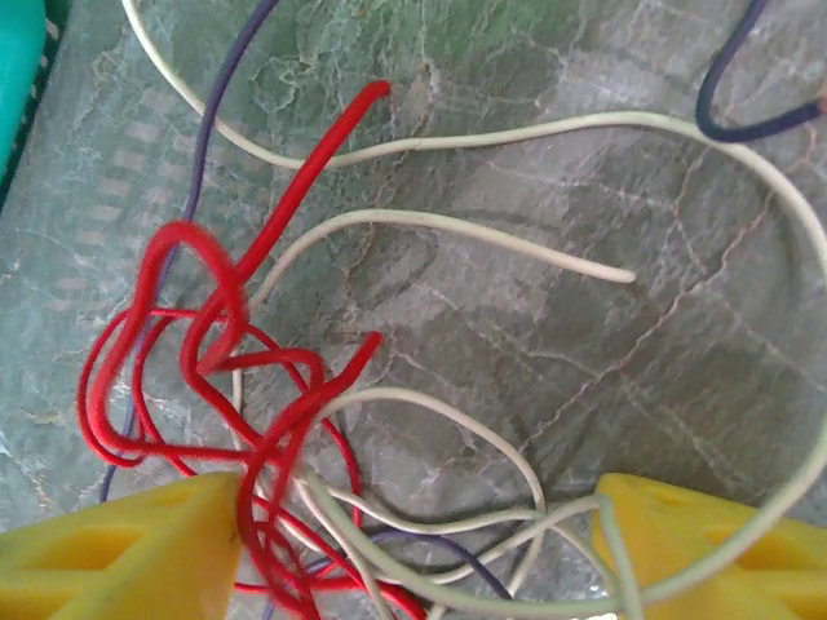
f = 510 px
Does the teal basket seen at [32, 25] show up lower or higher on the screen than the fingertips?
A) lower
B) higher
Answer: B)
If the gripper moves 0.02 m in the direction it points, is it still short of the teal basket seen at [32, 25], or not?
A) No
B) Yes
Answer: B)
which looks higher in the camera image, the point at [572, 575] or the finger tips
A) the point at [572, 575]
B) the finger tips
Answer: B)
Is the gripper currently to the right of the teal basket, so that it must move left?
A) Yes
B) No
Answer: A)
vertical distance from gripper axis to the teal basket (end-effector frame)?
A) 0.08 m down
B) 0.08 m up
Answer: B)
